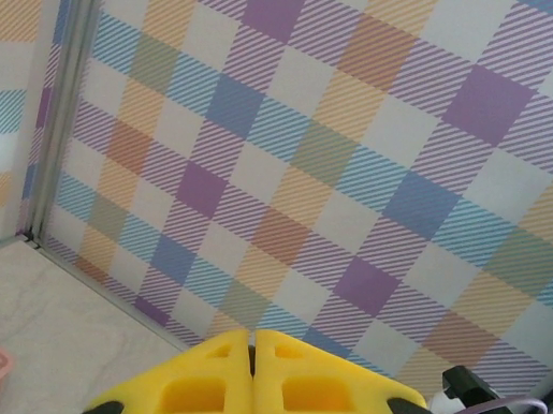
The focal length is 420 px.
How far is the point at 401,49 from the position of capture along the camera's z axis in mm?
621

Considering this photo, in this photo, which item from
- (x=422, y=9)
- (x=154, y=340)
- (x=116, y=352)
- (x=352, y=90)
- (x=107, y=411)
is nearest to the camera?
(x=107, y=411)

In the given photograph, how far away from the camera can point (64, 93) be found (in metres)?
0.795

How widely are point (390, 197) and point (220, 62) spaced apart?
0.364 meters

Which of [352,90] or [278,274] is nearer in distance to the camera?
[352,90]

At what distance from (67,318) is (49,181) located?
30.4cm

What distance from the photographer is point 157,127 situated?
31.01 inches

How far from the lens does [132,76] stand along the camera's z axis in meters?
0.770

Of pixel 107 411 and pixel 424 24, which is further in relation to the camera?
pixel 424 24

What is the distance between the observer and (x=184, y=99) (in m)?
0.753

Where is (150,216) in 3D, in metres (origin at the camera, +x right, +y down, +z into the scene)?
(-0.260, 0.019, 0.859)

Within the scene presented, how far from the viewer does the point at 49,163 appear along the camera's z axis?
86.1 centimetres

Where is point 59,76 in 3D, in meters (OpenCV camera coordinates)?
(-0.422, -0.254, 0.784)

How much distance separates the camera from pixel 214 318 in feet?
2.903

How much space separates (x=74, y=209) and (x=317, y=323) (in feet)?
1.903

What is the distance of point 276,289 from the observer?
81.7 cm

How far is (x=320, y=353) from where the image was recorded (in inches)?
3.16

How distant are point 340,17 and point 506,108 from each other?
10.65 inches

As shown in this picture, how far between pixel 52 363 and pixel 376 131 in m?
0.659

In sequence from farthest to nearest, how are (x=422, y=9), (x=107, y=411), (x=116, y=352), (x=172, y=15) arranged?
1. (x=116, y=352)
2. (x=172, y=15)
3. (x=422, y=9)
4. (x=107, y=411)

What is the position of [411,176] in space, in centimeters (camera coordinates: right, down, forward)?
(21.2, -4.9, 67.6)

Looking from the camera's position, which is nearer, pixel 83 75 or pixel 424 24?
pixel 424 24

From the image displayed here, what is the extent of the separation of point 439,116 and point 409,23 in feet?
0.465
